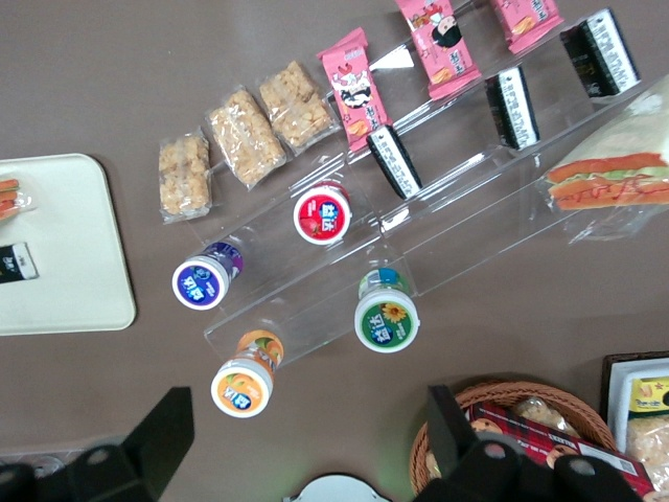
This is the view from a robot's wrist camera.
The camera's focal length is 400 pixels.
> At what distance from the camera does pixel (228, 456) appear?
679 mm
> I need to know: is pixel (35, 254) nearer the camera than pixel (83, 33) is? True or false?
false
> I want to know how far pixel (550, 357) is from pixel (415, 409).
217 mm
